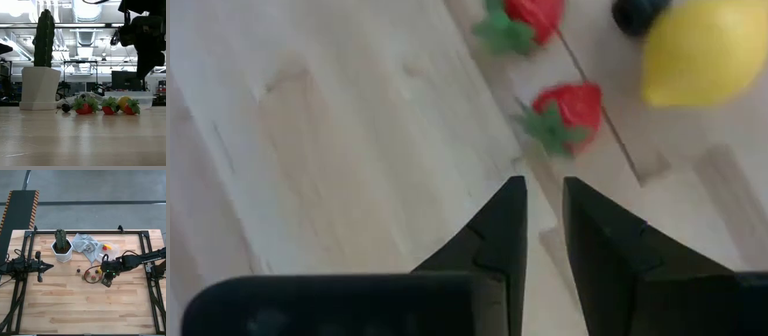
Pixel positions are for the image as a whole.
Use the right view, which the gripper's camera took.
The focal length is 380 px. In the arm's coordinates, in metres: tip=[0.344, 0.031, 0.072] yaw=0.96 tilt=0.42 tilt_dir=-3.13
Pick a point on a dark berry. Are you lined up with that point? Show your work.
Dark berry: at (642, 5)
Spot straight below the gripper: (581, 163)
Offset right in the picture ≈ 0.028 m
Offset up in the picture ≈ 0.070 m
Picture right, in the arm's axes = (cos(yaw), sin(yaw)) = (cos(0.96), sin(0.96)) = (0.574, 0.819)
Picture up, in the arm's axes = (-sin(yaw), cos(yaw)) = (-0.819, 0.574)
Move = offset right × picture right + offset up × picture up = 0.028 × (0.574, 0.819) + 0.070 × (-0.819, 0.574) = (-0.041, 0.063) m
Goal = tip + move = (0.344, 0.031) + (-0.041, 0.063) = (0.303, 0.094) m
Length of the move = √((-0.041)² + 0.063²) = 0.075 m
Lined up (within 0.02 m)? 0.075 ≥ 0.02, so no
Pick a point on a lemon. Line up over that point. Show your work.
Lemon: at (709, 42)
Spot straight below the gripper: (581, 163)
Offset right in the picture ≈ 0.050 m
Offset up in the picture ≈ 0.050 m
Picture right, in the arm's axes = (cos(yaw), sin(yaw)) = (cos(0.96), sin(0.96)) = (0.574, 0.819)
Picture up, in the arm's axes = (-sin(yaw), cos(yaw)) = (-0.819, 0.574)
Move = offset right × picture right + offset up × picture up = 0.050 × (0.574, 0.819) + 0.050 × (-0.819, 0.574) = (-0.012, 0.070) m
Goal = tip + move = (0.344, 0.031) + (-0.012, 0.070) = (0.332, 0.101) m
Length of the move = √((-0.012)² + 0.070²) = 0.071 m
Lined up before the move (within 0.02 m)? 0.071 ≥ 0.02, so no
